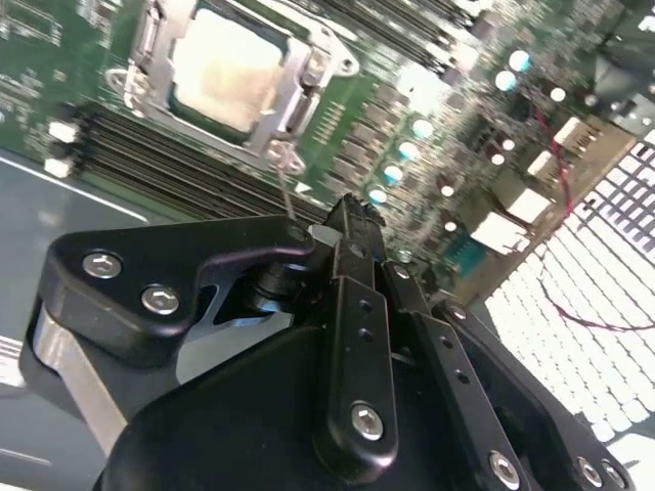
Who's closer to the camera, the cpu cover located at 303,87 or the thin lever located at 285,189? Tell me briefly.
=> The cpu cover sits closer.
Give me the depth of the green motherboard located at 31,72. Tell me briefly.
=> It's 190 mm away.
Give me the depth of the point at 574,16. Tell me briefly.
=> Somewhere near 171 mm.
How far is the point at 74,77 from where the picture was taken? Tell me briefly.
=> Roughly 191 mm from the viewpoint.
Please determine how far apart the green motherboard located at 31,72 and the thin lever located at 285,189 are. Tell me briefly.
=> I'd say 132 mm.
